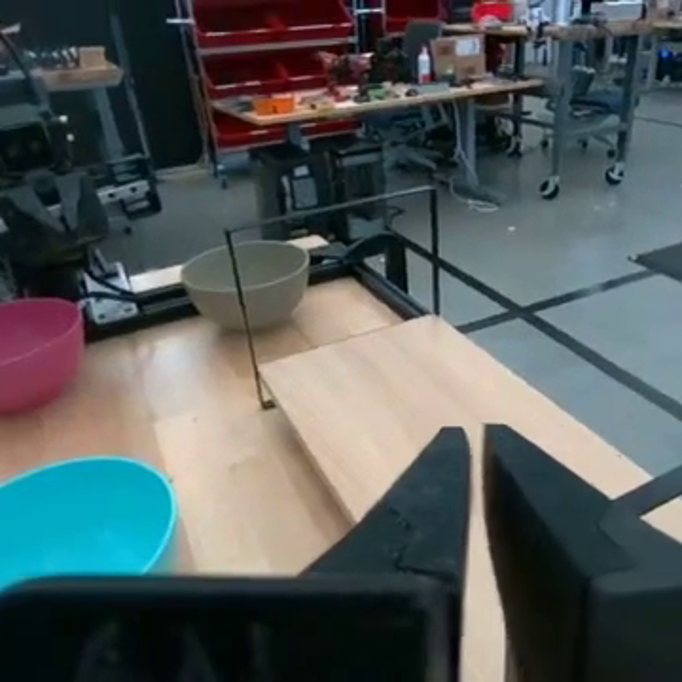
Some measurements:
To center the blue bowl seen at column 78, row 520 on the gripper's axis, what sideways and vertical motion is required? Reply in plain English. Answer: It's 237 mm left and 200 mm down in the gripper's frame.
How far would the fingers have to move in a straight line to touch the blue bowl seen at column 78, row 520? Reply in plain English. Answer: Distance is 398 mm.
